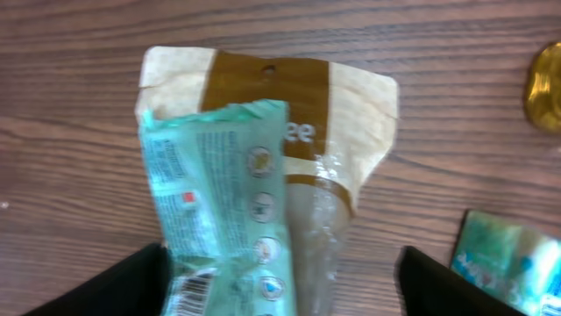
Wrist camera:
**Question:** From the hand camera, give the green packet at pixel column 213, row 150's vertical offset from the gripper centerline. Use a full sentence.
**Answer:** In the end effector frame, the vertical misalignment between the approach axis and the green packet at pixel column 213, row 150 is 2.0 cm up.

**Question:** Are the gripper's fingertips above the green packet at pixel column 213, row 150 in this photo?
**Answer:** No.

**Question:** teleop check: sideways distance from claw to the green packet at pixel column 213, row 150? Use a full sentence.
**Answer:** Seen from the wrist camera, the green packet at pixel column 213, row 150 is offset from the fingertips by 2.9 cm to the left.

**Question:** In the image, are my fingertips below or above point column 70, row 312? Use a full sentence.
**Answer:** In the image, the fingertips are above point column 70, row 312.

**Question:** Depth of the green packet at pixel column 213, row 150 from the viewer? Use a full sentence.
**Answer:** From the viewpoint of this photo, the green packet at pixel column 213, row 150 is 12.5 cm away.

